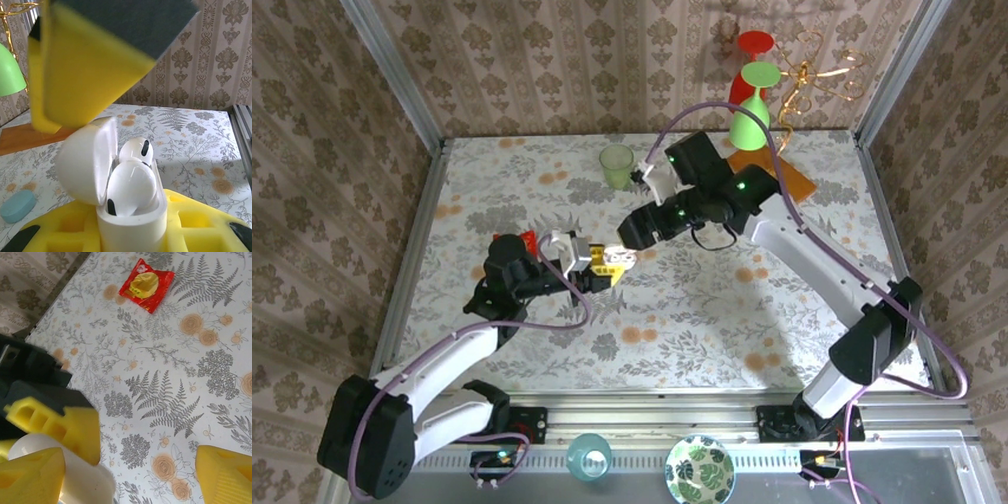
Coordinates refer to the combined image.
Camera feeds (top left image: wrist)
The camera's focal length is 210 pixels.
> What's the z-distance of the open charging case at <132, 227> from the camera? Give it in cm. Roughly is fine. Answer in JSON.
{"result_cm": 5}
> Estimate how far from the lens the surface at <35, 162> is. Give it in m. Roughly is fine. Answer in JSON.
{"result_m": 0.50}
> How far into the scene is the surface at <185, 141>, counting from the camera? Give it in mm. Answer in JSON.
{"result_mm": 536}
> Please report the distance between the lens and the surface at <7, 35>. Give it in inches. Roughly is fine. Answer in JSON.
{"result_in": 18}
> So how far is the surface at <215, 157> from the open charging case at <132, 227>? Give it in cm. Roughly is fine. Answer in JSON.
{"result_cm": 48}
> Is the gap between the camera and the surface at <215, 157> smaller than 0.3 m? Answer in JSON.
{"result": false}
